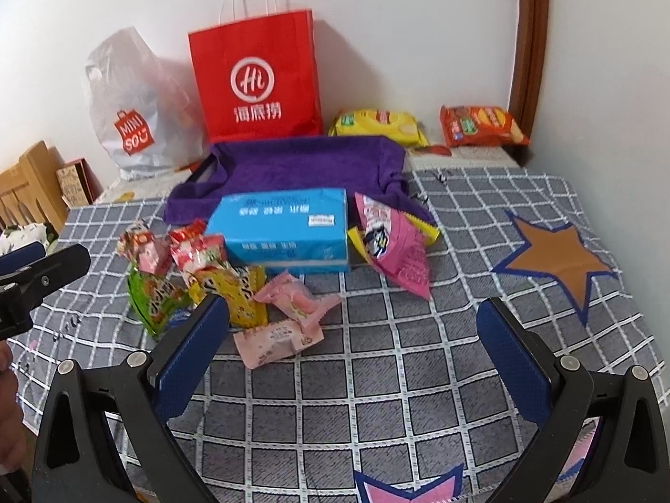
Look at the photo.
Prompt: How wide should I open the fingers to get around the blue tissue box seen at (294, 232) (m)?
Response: 0.092 m

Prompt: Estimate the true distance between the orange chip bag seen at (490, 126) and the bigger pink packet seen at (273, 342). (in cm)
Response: 57.5 cm

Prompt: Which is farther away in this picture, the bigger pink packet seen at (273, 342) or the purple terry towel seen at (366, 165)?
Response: The purple terry towel

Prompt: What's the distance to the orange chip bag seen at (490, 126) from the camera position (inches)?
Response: 22.0 in

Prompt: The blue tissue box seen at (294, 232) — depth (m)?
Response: 0.285 m

